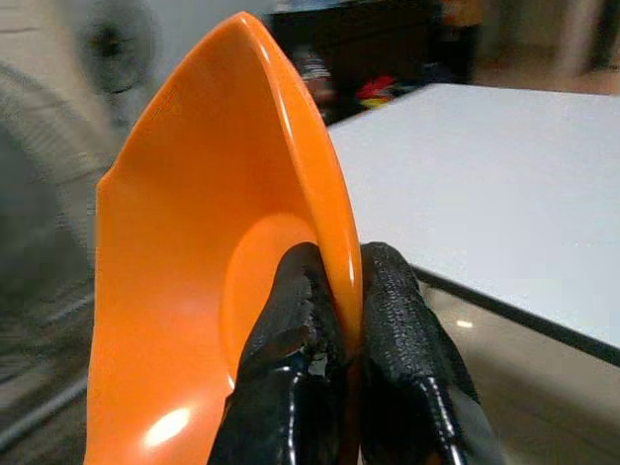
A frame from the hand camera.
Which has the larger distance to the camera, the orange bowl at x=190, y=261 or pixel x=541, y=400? That would be pixel x=541, y=400.
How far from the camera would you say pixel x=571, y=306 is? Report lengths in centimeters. I'd estimate 30.2 centimeters.
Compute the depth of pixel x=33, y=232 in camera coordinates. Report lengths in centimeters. 78.9 centimeters or so.
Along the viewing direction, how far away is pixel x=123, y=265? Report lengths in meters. I'd estimate 0.193 meters.
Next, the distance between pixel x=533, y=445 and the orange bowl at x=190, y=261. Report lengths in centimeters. approx 89.8 centimeters
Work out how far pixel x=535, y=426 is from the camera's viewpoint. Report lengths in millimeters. Roughly 838 millimeters.
